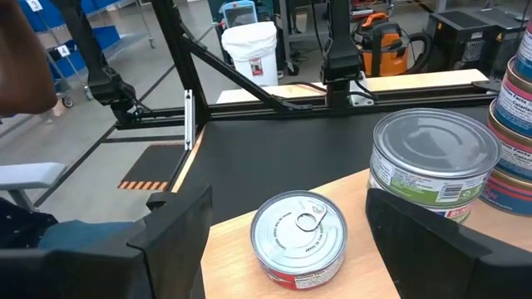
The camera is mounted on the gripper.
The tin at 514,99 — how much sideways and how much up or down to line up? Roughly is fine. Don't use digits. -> right eighteen centimetres, up two centimetres
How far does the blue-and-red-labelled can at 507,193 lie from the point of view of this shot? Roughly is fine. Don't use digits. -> twenty-four centimetres
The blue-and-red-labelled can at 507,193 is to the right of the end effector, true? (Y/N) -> Y
